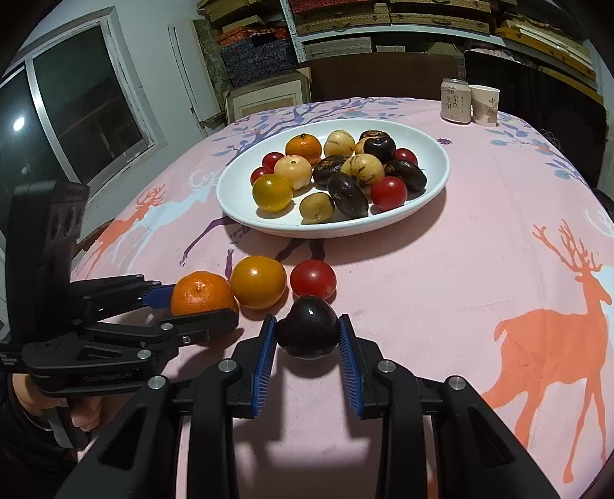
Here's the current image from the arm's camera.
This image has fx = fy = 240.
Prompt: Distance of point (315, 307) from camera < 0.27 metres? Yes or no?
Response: yes

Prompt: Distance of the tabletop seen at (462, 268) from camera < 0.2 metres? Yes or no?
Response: yes

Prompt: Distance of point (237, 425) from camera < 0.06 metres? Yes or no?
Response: no

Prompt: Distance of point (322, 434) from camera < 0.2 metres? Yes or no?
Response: yes

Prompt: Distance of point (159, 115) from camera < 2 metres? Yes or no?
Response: yes

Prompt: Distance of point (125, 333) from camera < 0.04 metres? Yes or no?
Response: no

